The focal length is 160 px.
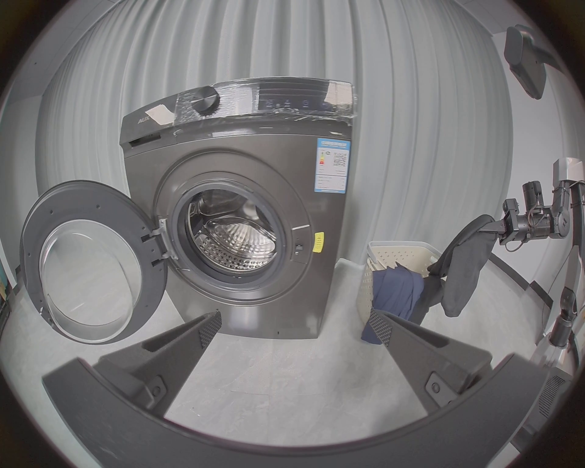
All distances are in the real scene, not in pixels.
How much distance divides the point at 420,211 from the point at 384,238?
31.9cm

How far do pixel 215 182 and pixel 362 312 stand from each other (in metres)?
0.774

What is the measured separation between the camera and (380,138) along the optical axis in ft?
2.361

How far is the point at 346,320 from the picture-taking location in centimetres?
67.6

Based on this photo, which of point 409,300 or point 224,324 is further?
point 224,324

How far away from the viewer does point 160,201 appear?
34.2 cm

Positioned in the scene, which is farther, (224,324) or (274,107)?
(224,324)

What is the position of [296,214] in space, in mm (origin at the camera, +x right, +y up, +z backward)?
(9, 44, -355)

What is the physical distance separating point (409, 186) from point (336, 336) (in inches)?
39.66

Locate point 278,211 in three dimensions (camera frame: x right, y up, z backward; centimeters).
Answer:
(-3.1, 4.9, -35.5)

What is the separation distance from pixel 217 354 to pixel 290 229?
59.0 centimetres

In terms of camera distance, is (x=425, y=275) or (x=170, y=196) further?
(x=425, y=275)

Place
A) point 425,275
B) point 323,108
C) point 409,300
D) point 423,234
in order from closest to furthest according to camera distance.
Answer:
1. point 323,108
2. point 409,300
3. point 425,275
4. point 423,234

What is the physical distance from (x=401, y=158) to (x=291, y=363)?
1.179m

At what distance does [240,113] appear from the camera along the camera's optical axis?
0.813ft

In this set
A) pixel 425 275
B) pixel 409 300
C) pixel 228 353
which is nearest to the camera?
pixel 409 300

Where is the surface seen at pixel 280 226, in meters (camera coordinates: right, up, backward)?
(-0.027, 0.016, -0.365)

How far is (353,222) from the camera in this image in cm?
98.8

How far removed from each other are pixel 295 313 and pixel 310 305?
0.060m

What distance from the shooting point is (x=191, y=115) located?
0.244 meters

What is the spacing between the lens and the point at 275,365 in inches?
19.23

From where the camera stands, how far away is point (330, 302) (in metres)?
0.783

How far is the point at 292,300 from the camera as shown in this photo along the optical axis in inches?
18.32
